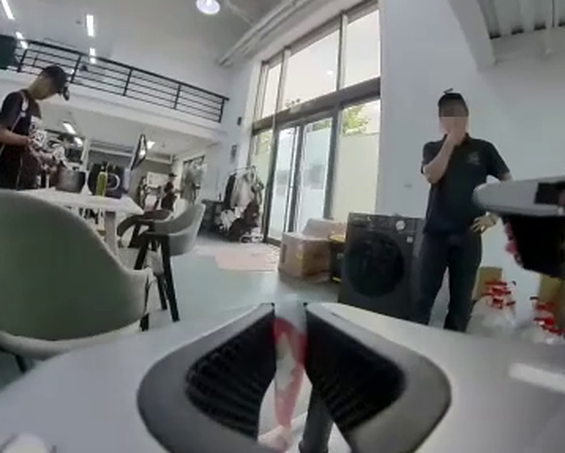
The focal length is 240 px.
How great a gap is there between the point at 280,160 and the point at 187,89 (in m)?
2.78

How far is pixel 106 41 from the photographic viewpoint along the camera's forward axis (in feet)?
10.49

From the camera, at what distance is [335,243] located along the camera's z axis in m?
2.79

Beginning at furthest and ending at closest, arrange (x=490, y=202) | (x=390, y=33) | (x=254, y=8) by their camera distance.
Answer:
(x=254, y=8), (x=390, y=33), (x=490, y=202)

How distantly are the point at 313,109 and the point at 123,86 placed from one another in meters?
3.81

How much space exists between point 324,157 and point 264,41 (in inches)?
123.79

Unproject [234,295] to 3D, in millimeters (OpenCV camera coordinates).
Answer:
(-438, 640, 2162)

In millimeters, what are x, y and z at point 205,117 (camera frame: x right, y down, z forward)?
(-1826, -2510, 5070)

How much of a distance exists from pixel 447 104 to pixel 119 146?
19.601 feet

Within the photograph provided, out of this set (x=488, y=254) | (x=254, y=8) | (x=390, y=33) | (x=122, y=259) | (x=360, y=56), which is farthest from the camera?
(x=254, y=8)

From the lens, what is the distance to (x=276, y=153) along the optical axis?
4399 mm

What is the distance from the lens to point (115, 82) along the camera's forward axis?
3632mm

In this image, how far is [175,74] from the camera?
4365 millimetres

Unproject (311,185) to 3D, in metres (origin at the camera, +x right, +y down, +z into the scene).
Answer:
(0.468, -0.655, 3.752)

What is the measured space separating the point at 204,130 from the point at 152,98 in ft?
4.43

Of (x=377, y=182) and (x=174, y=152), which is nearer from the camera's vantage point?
(x=377, y=182)

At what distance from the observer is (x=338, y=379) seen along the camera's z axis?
0.286 feet

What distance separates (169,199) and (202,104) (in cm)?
233.5

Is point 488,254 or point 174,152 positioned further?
point 174,152

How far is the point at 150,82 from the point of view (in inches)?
160.04

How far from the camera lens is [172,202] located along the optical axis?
5229 mm

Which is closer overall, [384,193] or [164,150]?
[384,193]

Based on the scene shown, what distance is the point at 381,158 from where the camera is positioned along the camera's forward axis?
2.48 metres
